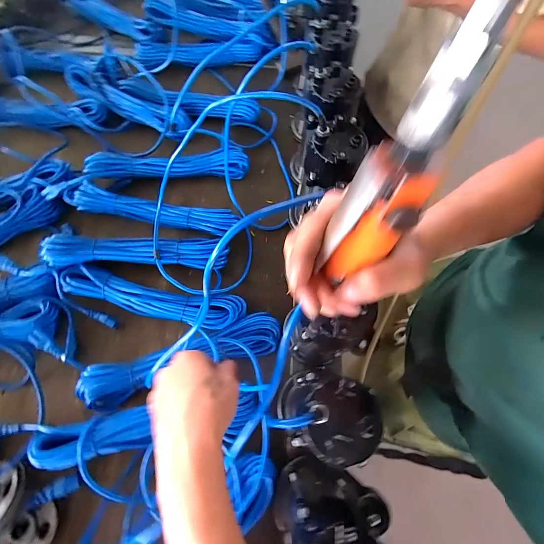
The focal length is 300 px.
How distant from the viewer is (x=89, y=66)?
80.4cm

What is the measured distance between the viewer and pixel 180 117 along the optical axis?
0.703m

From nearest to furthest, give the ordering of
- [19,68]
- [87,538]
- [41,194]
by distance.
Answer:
[87,538], [41,194], [19,68]

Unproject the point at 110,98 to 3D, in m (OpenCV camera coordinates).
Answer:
(-0.399, -0.430, 0.735)

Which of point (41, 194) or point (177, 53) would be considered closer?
point (41, 194)

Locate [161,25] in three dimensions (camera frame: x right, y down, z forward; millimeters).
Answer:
(-322, -717, 864)

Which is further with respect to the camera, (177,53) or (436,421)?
(177,53)

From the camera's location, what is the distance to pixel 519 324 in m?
0.282

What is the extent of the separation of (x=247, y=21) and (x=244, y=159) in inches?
19.36

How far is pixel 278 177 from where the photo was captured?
0.733 metres

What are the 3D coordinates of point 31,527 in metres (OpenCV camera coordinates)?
(-0.359, 0.381, 0.444)

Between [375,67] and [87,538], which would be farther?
[375,67]

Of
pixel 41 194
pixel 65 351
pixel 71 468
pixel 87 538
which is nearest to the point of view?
pixel 87 538

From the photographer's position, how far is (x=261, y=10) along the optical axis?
855mm

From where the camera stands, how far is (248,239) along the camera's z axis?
2.145 ft

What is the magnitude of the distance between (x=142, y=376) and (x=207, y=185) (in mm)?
439

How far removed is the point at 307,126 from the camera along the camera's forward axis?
533 millimetres

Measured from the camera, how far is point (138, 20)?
866mm

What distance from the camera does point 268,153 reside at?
75.9 centimetres

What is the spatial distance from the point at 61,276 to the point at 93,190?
0.193 meters

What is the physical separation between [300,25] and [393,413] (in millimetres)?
1017

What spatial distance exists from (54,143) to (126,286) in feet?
1.624

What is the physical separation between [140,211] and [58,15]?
2.748 ft
